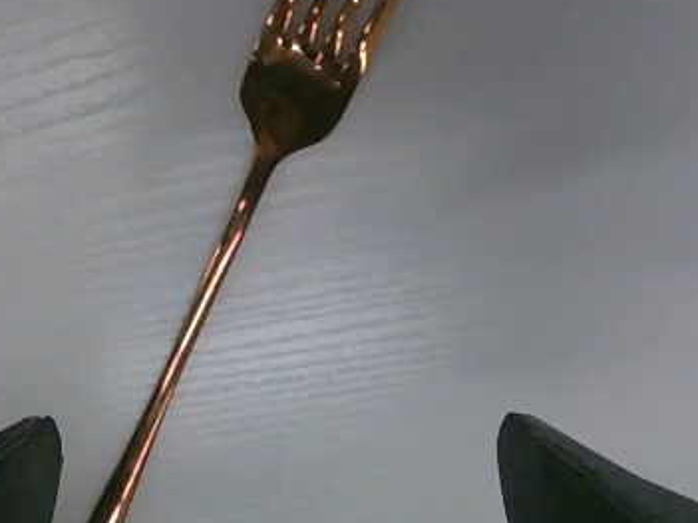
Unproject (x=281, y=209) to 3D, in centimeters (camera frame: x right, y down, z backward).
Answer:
(-1.7, -1.2, -19.1)

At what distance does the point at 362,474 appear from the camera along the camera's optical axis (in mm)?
224

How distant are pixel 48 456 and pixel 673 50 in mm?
156

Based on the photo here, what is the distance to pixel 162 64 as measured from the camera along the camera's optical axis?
17.6cm

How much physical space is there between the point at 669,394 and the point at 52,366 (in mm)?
168

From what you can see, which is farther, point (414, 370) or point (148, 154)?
point (414, 370)

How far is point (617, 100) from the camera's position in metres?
0.184

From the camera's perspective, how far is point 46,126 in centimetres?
18.0

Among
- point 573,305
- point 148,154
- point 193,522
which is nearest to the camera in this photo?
point 148,154

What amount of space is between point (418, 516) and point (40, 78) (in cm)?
15.9

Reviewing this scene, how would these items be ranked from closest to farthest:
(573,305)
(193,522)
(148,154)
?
1. (148,154)
2. (573,305)
3. (193,522)

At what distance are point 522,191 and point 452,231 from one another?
0.061 ft

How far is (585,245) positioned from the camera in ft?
0.650

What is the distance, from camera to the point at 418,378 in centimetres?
21.1

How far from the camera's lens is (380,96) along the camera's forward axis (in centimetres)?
18.1

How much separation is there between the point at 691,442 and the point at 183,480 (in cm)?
14.5

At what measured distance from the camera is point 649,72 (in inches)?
7.17

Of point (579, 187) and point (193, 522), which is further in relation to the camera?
point (193, 522)

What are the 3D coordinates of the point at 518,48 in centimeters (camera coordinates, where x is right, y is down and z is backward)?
(3.6, -4.6, -17.9)

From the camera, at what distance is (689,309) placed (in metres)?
0.206

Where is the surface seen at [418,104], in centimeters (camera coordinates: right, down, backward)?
(1.5, -3.5, -18.2)

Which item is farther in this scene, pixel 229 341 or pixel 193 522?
pixel 193 522
